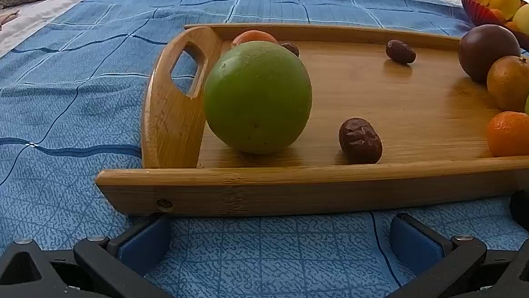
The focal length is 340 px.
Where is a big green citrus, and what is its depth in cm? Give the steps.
Position in the image: (257, 98)
Opposite edges: (257, 40), (257, 154)
Apparent span = 154 − 40 = 114 px
Actual span ≈ 5.9 cm
Depth = focal length × actual span ÷ apparent span = 340 × 5.9 ÷ 114 = 17.6 cm
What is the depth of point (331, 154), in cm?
19.3
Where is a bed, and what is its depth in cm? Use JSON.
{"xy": [33, 104], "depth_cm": 24.4}
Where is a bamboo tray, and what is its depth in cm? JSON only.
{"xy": [374, 186], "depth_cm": 14.9}
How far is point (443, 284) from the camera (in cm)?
6.8
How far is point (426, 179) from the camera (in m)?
0.149
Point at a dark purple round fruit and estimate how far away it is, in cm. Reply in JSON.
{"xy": [488, 52], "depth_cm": 26.1}
